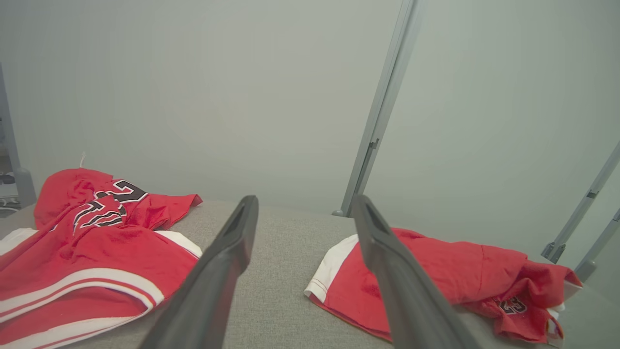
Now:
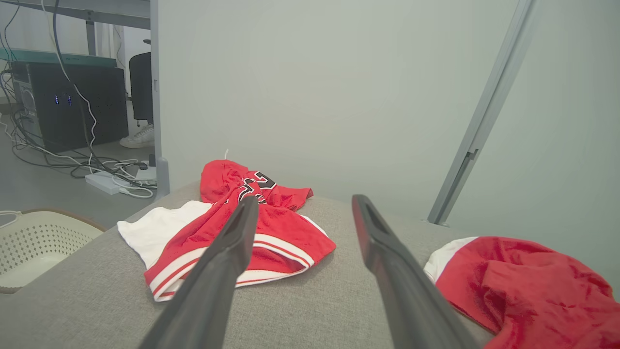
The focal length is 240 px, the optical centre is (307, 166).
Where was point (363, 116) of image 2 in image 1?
[267, 108]
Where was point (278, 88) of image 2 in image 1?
[164, 77]
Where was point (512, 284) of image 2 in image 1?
hidden
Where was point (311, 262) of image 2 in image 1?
[159, 299]
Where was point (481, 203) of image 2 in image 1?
[386, 189]
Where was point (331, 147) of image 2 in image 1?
[235, 144]
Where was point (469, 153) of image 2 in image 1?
[371, 143]
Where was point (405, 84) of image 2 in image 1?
[307, 75]
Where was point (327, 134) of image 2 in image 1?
[229, 129]
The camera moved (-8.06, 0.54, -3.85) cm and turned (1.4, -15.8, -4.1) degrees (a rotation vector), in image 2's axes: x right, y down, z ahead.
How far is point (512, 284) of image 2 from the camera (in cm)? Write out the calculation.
Match in image 1: hidden, so can't triangulate
Depth by eye ≈ 24.5 cm
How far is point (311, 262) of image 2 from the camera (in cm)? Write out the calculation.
Match in image 1: (159, 299)
Lens distortion: small
Without the rotation = (159, 299) rotated by (-1.4, 15.8, 4.1) degrees = (230, 283)
Parallax in x = 230 - 311 = -81 px
Pixels from centre = 230 - 307 = -77 px
Depth = (focal length * move right - pixels from centre * move ahead) / parallax = (240 * (-8.06) - (-77) * (-3.85)) / (-81) = (-1934.4 - 296.45) / (-81) = -2230.85 / (-81) = 27.5 cm
